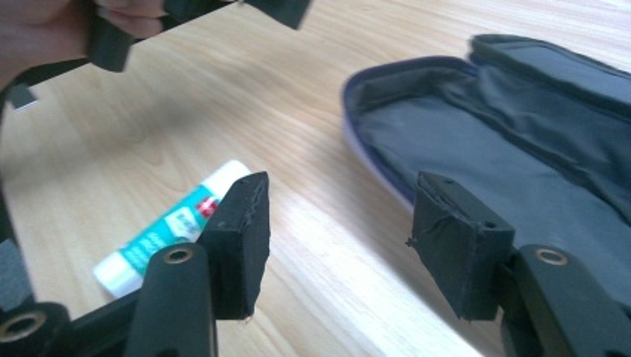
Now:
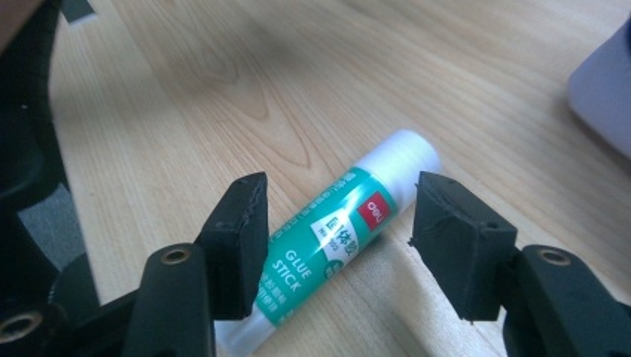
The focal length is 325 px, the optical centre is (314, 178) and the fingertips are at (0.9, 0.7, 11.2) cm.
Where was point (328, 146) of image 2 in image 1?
[199, 176]
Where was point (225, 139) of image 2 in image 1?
[131, 180]
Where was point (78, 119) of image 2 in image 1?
[20, 178]
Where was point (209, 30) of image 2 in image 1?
[125, 106]
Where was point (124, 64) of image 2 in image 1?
[58, 135]
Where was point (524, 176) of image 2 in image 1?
[320, 183]
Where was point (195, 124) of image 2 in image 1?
[111, 172]
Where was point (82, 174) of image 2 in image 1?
[22, 216]
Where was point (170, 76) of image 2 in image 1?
[94, 141]
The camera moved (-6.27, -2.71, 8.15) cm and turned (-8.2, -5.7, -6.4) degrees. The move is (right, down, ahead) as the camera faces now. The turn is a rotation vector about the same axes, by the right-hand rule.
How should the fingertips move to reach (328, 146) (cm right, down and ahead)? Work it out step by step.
Same point in image 1: (199, 176)
Lens distortion: small
Corrected for the turn = (199, 176) rotated by (8.2, 5.7, 6.4) degrees = (236, 119)
Shift in x = 236 - 328 = -92 px
Pixels from centre = 236 - 314 = -78 px
Depth = (focal length · move right - pixels from centre · move ahead) / shift = (325 · (-6.27) - (-78) · 8.15) / (-92) = (-2037.75 - (-635.7)) / (-92) = -1402.05 / (-92) = 15.2 cm
Right of the camera = (x - centre x) · depth / focal length = (328 - 314) · 15.2 / 325 = 0.7 cm
Down from the camera = (y - centre y) · depth / focal length = (146 - 178) · 15.2 / 325 = -1.5 cm
From the fingertips = (right, down, depth) - fingertips = (0.7, -1.5, 15.2) - (0.9, 0.7, 11.2) = (-0.2, -2.2, 4.0) cm
If I closed now, would that point be between the fingertips? no
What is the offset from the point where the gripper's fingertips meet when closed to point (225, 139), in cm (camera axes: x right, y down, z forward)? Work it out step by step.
Same point in image 1: (131, 180)
Lens distortion: small
Corrected for the turn = (131, 180) rotated by (8.2, 5.7, 6.4) degrees = (173, 116)
Shift in x = 173 - 225 = -52 px
Pixels from centre = 173 - 314 = -141 px
Depth = (focal length · move right - pixels from centre · move ahead) / shift = (325 · (-6.27) - (-141) · 8.15) / (-52) = (-2037.75 - (-1149.15)) / (-52) = -888.6 / (-52) = 17.1 cm
Right of the camera = (x - centre x) · depth / focal length = (225 - 314) · 17.1 / 325 = -4.7 cm
Down from the camera = (y - centre y) · depth / focal length = (139 - 178) · 17.1 / 325 = -2.1 cm
From the fingertips = (right, down, depth) - fingertips = (-4.7, -2.1, 17.1) - (0.9, 0.7, 11.2) = (-5.6, -2.8, 5.9) cm
If I closed now, would that point be between the fingertips? no
